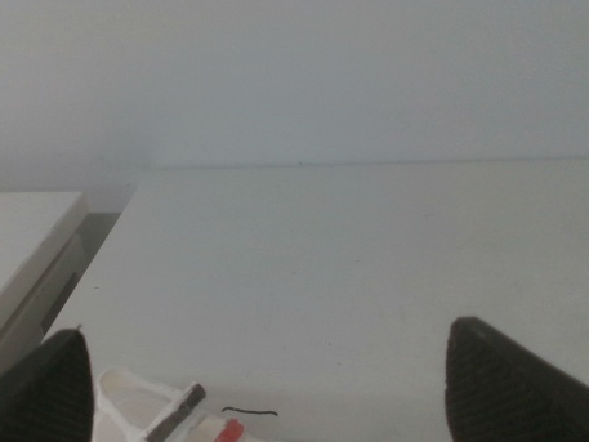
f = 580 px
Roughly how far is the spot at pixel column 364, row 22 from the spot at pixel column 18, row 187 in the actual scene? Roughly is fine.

About 44 centimeters

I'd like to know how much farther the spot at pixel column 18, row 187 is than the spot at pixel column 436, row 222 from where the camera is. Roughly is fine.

About 15 centimeters

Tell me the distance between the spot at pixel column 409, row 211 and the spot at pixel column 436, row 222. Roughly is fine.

About 3 centimeters

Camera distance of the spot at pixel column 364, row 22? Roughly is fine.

About 57 centimeters

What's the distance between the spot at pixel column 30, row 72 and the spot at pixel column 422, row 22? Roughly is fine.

About 40 centimeters

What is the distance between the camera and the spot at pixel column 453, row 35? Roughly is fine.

About 57 centimeters

